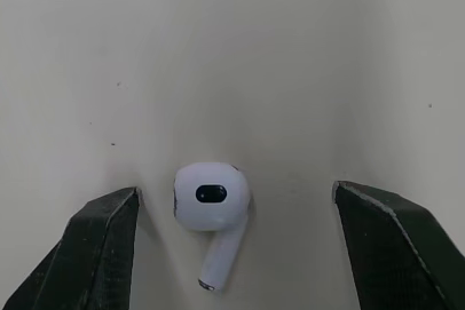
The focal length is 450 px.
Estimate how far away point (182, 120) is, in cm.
10.6
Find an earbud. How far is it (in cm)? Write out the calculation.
Pixel: (210, 190)
Edges: (211, 163), (211, 289)
Apparent span = 289 - 163 = 126 px
Physical span ~ 3.1 cm
Depth = focal length * physical span / apparent span = 450 * 3.1 / 126 = 11.1 cm
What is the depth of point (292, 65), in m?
0.106
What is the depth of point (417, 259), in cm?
6.7
